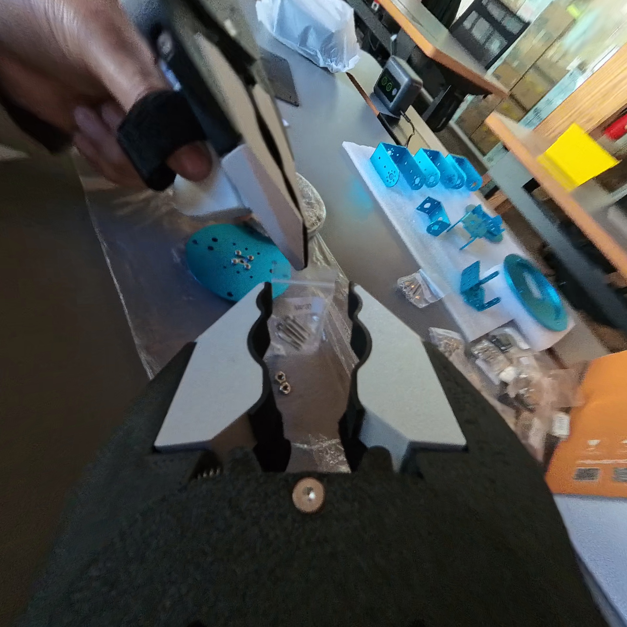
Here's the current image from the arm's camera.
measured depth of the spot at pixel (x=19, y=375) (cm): 12.7
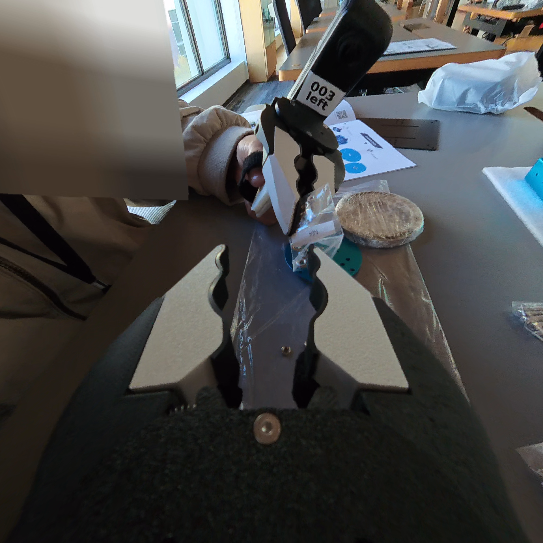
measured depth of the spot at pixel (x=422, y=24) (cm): 127.7
